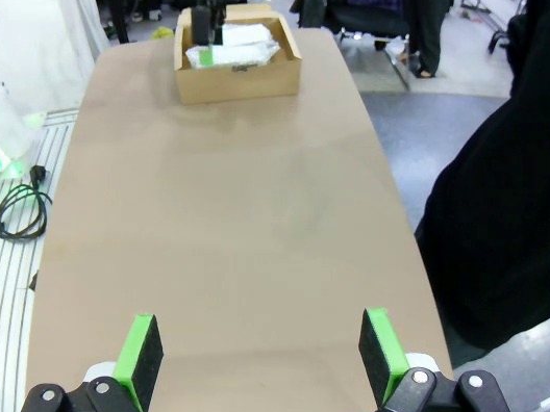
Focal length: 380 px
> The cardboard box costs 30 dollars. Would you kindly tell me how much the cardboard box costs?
The cardboard box costs 30 dollars.
> The box at pixel <235, 75> and point <342, 213>: which of them is farther from the lens? Answer in JSON.
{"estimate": "box at pixel <235, 75>"}
> Q: distance between point <130, 103> and point <97, 298>? Use mm. Roughly is fine. Answer in JSON.
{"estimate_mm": 426}
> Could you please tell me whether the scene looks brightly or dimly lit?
Brightly lit
> how far away is point <423, 101> from the box at pixel <235, 75>
Use mm. Roughly is fine. Answer in JSON.
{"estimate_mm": 1859}
> the depth at point <407, 162>? Use mm. Roughly is fine. Answer in JSON.
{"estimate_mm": 1903}
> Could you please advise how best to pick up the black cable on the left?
Gently, keeping it coiled to avoid tangles
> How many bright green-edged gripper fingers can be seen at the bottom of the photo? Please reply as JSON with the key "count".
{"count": 2}
